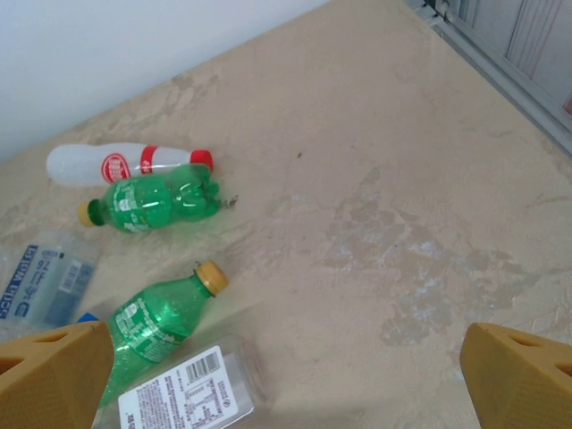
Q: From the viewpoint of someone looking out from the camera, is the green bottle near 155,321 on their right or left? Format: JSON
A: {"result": "left"}
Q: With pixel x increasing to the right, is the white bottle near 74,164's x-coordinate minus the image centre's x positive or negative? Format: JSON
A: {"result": "negative"}
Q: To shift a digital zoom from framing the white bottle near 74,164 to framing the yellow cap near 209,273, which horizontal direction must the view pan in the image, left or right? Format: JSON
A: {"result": "right"}
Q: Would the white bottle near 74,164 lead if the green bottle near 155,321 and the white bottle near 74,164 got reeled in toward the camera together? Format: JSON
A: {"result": "no"}
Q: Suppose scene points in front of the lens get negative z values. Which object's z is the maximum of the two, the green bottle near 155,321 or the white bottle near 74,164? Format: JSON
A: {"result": "the green bottle"}
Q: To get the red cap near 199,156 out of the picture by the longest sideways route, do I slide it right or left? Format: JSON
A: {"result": "right"}
